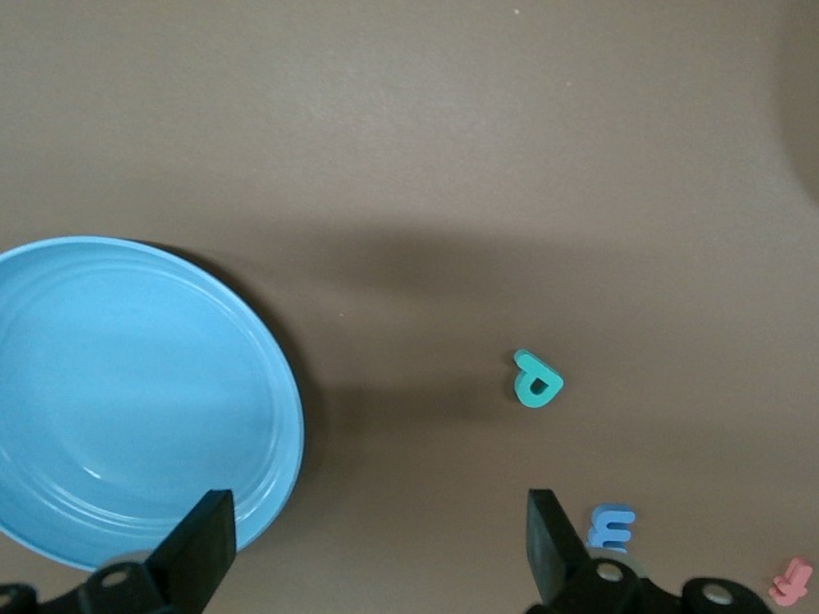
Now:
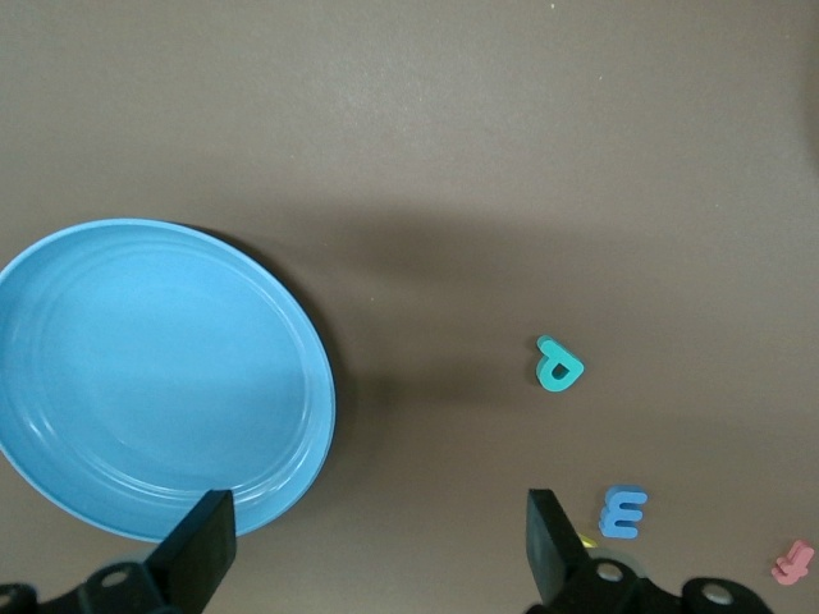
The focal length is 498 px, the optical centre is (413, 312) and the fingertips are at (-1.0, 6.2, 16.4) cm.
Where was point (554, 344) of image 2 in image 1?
[531, 358]
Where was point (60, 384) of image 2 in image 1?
[18, 409]
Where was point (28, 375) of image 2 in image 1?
out of view
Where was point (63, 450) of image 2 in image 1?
[19, 478]
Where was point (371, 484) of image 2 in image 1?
[346, 507]
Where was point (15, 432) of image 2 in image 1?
out of view
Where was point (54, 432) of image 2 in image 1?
[10, 460]
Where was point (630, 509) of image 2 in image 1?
[618, 529]
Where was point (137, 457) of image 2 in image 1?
[101, 484]
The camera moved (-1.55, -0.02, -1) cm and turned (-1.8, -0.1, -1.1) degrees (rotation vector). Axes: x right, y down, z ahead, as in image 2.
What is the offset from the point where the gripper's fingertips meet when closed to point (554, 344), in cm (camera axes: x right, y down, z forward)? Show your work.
Same point in image 1: (531, 358)
Lens distortion: small
With the camera's turn undone = (531, 358) rotated by (1.8, 0.1, 1.1) degrees = (531, 345)
Parallax in x = 531 - 554 = -23 px
Pixels from centre = 531 - 413 = 118 px
Depth = (focal length * move right - pixels from centre * move ahead) / parallax = (498 * (-1.55) - 118 * (-1)) / (-23) = (-771.9 - (-118)) / (-23) = -653.9 / (-23) = 28.4 cm
Right of the camera = (x - centre x) * depth / focal length = (554 - 413) * 28.4 / 498 = 8.0 cm
Down from the camera = (y - centre y) * depth / focal length = (344 - 312) * 28.4 / 498 = 1.8 cm
Offset = (right, down, depth) - fingertips = (8.0, 1.8, 28.4) - (-1.0, 6.2, 16.4) = (9.0, -4.4, 12.0) cm
Between the fingers? no
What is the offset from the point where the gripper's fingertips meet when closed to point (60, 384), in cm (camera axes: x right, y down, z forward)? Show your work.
Same point in image 1: (18, 409)
Lens distortion: small
With the camera's turn undone = (18, 409) rotated by (1.8, 0.1, 1.1) degrees = (20, 385)
Parallax in x = 20 - 60 = -40 px
Pixels from centre = 20 - 413 = -393 px
Depth = (focal length * move right - pixels from centre * move ahead) / parallax = (498 * (-1.55) - (-393) * (-1)) / (-40) = (-771.9 - 393) / (-40) = -1164.9 / (-40) = 29.1 cm
Right of the camera: about -20.9 cm
Down from the camera: about 4.2 cm
Offset = (right, down, depth) - fingertips = (-20.9, 4.2, 29.1) - (-1.0, 6.2, 16.4) = (-19.9, -2.0, 12.7) cm
Between the fingers? no
